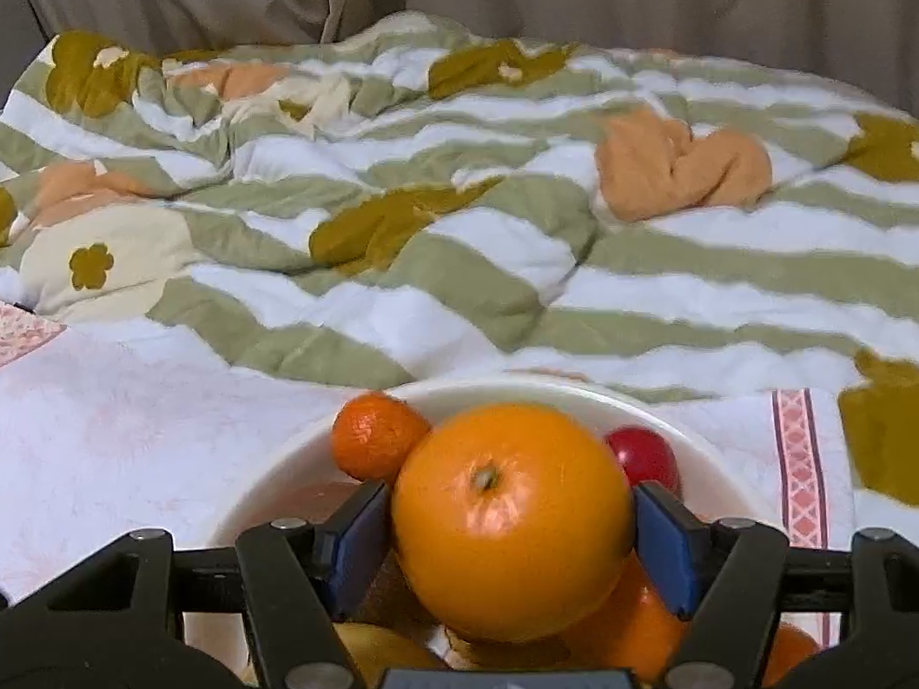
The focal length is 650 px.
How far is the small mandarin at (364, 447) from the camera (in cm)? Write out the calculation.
True span ≈ 3.2 cm
Opposite edges: (345, 474), (400, 400)
Span in pixels = sqrt((400 - 345)^2 + (474 - 400)^2) = 92 px
Depth = focal length * true span / span in pixels = 650 * 3.2 / 92 = 22.6 cm
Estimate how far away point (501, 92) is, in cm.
95.1
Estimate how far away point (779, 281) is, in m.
0.602
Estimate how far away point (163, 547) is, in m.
0.083
